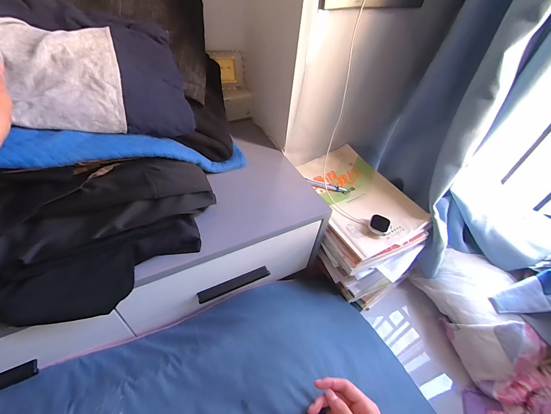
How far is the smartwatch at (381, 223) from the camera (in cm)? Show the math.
Endpoints: (369, 221), (390, 229)
True size: about 4.6 cm
Size in the image = sqrt((390 - 369)^2 + (229 - 221)^2) = 22 px
Focal length: about 270 px
Depth = focal length * true size / size in the image = 270 * 4.6 / 22 = 56.5 cm
